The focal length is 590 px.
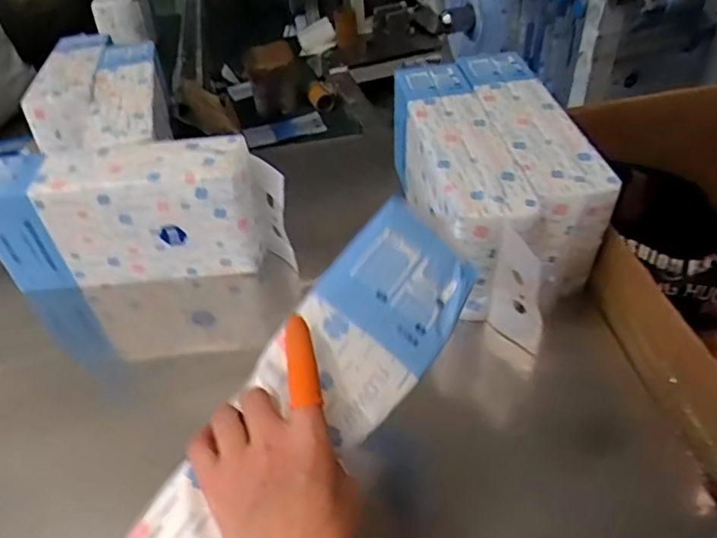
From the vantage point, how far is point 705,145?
1.11m

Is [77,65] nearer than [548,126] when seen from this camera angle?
No

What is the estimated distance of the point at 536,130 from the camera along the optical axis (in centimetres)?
71.9

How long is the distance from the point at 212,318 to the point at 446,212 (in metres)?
0.38

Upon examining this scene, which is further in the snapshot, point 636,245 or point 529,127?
point 636,245

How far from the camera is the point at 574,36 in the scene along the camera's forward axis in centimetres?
151.4

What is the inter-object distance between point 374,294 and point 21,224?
0.51 metres

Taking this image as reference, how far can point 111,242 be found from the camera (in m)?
0.72

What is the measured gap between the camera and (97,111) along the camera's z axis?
30.88 inches

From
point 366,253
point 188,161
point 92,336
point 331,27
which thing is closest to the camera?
point 366,253

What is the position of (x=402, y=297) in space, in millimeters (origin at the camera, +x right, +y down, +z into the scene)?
(30, 20, 407)

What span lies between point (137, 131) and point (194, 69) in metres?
0.61

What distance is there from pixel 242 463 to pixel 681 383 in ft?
1.50

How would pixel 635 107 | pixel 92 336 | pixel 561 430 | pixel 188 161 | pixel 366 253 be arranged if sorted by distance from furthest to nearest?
pixel 635 107 > pixel 92 336 > pixel 561 430 > pixel 188 161 > pixel 366 253

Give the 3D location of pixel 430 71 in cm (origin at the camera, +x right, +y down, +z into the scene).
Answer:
(9.6, -26.7, 80.5)

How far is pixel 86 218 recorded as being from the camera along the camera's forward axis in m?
0.69

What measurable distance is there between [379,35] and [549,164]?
6.842ft

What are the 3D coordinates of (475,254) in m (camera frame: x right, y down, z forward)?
(0.125, -0.015, 0.636)

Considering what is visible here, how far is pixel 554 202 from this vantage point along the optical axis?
24.69 inches

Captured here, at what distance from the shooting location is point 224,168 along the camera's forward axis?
26.59 inches

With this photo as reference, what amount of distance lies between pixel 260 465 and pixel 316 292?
0.12 metres

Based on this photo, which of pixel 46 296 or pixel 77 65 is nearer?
pixel 46 296

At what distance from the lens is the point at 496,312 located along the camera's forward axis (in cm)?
67.9
